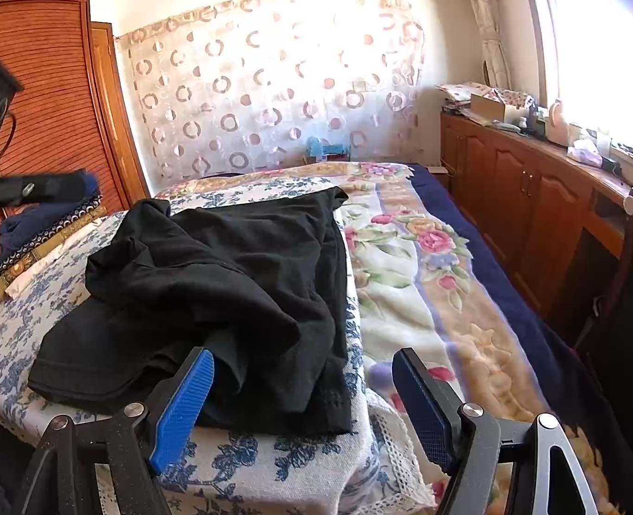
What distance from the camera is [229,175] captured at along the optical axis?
58.90 inches

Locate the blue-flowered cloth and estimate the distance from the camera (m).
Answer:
[286,471], 0.126 m

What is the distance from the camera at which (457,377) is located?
0.410 meters

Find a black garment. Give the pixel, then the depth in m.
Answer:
(230,285), 0.172 m

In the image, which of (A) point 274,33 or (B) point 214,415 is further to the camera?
(A) point 274,33

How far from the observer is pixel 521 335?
0.456 metres

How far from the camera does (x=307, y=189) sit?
445 mm

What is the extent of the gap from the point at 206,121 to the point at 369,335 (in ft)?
6.640

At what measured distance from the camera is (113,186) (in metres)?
1.174

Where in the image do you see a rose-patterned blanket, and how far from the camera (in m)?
[421, 285], 0.623 m

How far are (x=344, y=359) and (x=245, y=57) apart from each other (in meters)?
2.131

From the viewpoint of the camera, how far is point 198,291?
16.7cm

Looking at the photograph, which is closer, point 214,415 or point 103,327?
point 214,415

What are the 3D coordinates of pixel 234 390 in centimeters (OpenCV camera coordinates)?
(-4.6, 7.4, 14.6)

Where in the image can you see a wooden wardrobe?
(49, 99)

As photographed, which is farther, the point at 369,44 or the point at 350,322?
the point at 369,44

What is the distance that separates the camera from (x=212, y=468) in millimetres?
126

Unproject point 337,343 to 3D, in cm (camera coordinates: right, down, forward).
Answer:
(1.5, 5.8, 19.0)

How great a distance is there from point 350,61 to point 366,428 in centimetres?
209.1

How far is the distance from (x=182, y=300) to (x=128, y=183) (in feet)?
4.951

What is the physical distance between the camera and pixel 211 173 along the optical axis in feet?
6.995
